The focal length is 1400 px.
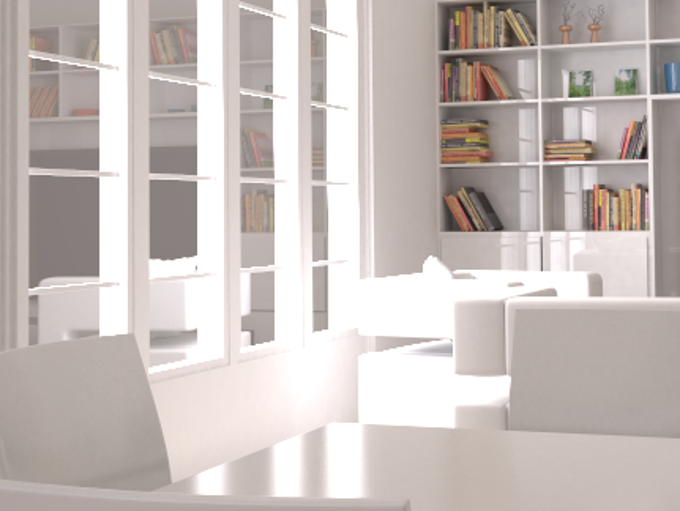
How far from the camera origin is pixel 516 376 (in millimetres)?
3103

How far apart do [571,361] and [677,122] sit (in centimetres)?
572

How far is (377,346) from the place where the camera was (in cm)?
781

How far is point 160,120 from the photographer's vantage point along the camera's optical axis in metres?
5.63

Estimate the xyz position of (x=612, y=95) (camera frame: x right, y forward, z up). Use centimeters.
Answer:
(170, 863, 100)

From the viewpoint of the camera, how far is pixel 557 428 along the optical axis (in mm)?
3060

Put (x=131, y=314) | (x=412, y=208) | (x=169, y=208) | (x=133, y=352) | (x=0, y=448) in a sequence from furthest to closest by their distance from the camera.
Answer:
1. (x=412, y=208)
2. (x=169, y=208)
3. (x=131, y=314)
4. (x=133, y=352)
5. (x=0, y=448)

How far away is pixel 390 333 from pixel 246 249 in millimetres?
752

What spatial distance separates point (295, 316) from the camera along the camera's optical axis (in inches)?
269

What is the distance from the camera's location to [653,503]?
6.70 feet

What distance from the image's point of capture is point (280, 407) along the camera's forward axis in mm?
6605

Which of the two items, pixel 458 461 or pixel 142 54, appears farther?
pixel 142 54

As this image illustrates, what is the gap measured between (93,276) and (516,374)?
97.0 inches

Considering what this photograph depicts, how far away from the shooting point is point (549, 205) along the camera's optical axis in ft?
28.5

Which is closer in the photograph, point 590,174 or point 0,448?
point 0,448

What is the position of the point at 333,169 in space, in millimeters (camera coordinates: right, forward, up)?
(-33, 7326, 452)

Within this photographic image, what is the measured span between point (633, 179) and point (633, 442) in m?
6.22

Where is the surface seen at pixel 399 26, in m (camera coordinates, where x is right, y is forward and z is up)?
(0.35, 8.13, 1.35)

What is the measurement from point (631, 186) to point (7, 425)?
662 centimetres

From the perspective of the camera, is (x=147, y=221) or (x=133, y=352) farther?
(x=147, y=221)

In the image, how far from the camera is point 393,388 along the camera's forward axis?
636cm

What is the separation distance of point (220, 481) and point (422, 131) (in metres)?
6.38

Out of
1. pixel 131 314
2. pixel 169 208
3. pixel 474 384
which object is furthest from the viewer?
pixel 474 384
